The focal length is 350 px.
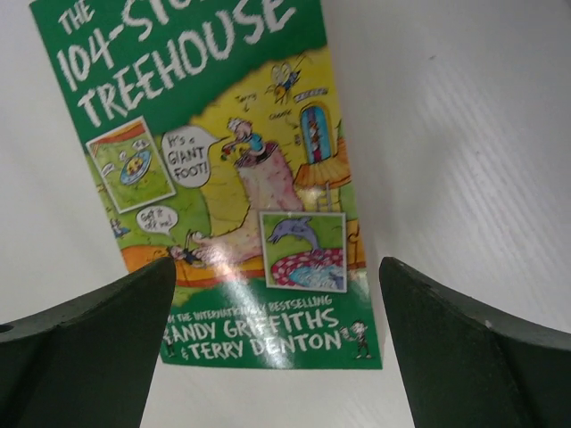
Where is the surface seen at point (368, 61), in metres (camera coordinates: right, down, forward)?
(0.035, -0.064, 0.150)

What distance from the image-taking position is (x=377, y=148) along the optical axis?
0.159m

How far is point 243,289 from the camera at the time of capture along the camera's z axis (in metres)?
0.172

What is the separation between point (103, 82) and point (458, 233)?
0.177 meters

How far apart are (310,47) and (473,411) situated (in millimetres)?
123

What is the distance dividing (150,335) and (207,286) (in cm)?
5.8

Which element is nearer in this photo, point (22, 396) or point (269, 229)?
point (22, 396)

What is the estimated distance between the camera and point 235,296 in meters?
0.175

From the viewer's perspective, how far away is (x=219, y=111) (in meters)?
0.147

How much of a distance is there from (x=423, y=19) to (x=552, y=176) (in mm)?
85

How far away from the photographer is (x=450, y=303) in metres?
0.094

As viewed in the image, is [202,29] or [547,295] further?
[547,295]

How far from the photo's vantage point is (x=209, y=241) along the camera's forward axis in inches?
6.65

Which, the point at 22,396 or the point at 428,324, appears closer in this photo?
the point at 22,396

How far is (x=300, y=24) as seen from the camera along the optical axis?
0.129 meters

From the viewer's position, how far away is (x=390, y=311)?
0.136 meters

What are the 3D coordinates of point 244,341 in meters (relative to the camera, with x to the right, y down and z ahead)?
(-0.022, 0.068, 0.183)

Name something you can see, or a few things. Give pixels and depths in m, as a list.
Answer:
- green book (223,179): 0.157 m
